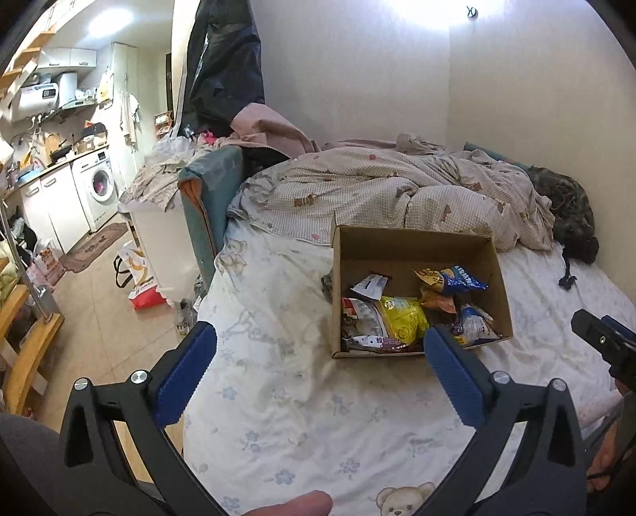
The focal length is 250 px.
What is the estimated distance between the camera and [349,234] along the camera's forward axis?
37.5 cm

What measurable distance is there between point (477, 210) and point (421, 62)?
5.170 feet

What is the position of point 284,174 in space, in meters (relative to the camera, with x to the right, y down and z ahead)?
(-0.122, -0.281, 0.823)

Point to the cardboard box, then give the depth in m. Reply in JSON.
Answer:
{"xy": [417, 242], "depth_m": 0.388}

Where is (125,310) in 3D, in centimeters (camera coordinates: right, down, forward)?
(-102.2, 29.8, 96.2)

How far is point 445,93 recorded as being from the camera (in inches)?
56.64

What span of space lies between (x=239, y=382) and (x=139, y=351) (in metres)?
0.850

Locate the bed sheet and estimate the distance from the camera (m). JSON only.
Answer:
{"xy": [302, 401], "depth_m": 0.287}

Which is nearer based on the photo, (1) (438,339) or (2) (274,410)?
(1) (438,339)

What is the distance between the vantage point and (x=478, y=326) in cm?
31.1

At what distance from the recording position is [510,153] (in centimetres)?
106.7

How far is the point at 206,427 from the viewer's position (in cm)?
24.0

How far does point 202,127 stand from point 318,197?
0.648 m

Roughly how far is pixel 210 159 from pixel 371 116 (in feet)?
4.552

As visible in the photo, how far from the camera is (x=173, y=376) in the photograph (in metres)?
0.068

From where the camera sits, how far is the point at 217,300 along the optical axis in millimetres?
459

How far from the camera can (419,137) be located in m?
1.315

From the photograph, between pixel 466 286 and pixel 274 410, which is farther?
pixel 466 286

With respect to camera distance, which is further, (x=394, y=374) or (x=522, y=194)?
(x=522, y=194)
